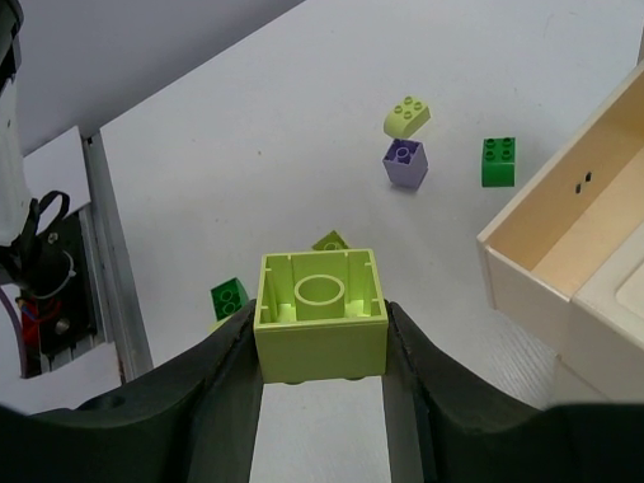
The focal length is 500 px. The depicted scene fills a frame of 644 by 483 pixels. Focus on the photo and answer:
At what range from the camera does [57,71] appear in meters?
0.768

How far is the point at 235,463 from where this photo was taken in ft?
0.332

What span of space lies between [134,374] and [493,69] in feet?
1.756

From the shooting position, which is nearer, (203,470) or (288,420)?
(203,470)

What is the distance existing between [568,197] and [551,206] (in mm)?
17

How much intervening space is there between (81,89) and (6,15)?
0.466m

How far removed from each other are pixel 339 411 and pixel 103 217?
1.471ft

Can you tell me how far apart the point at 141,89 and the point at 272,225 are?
0.419 metres

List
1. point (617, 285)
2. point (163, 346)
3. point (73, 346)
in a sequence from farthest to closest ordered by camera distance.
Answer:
1. point (73, 346)
2. point (163, 346)
3. point (617, 285)

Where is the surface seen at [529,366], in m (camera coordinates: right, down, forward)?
(0.172, 0.104, 0.400)

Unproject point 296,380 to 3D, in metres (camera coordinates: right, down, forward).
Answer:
(-0.007, 0.037, 0.132)

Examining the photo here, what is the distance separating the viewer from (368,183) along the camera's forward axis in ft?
1.836

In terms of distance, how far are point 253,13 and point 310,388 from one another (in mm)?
624

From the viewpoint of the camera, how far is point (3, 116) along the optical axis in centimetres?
41.0

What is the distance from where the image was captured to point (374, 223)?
52.9 centimetres

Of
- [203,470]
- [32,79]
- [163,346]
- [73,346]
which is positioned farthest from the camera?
[32,79]

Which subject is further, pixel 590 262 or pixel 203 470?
pixel 590 262

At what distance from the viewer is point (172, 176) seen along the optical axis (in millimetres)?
689

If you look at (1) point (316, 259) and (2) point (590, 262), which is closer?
(1) point (316, 259)

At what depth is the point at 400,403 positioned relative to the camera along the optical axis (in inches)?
3.68

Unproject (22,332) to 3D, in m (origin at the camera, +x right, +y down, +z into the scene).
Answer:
(-0.364, 0.111, 0.615)

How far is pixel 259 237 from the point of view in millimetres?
578

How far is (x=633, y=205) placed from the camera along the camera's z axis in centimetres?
26.9
